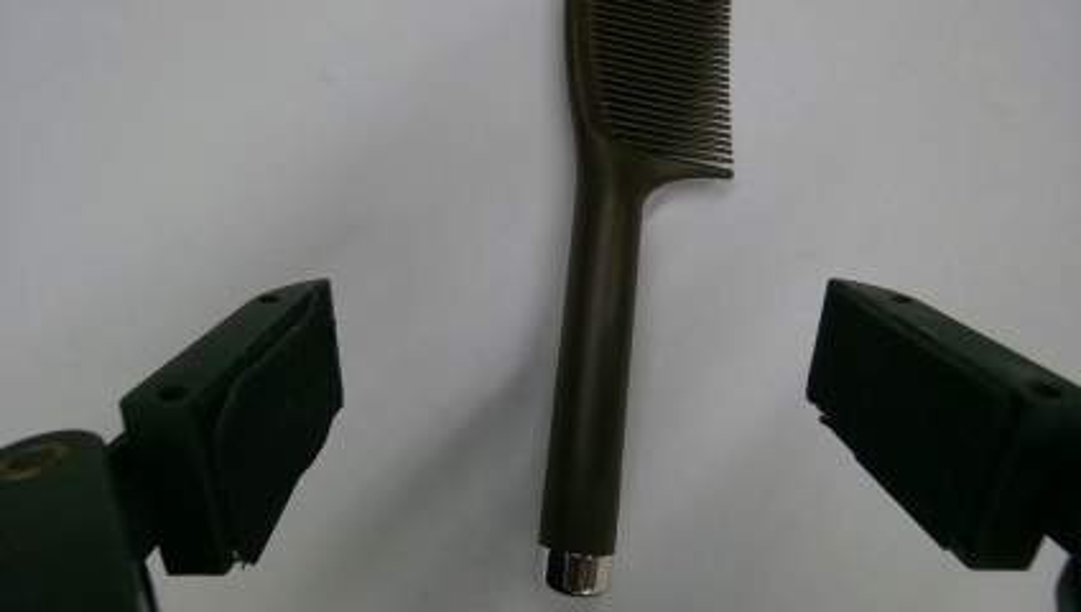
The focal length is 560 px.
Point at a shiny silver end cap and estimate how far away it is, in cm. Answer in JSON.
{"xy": [574, 572], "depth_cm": 12.8}
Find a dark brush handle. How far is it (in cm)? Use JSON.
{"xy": [580, 513], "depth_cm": 13.1}
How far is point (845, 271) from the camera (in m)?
0.166
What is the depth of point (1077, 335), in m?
0.170
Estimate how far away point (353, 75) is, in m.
0.161
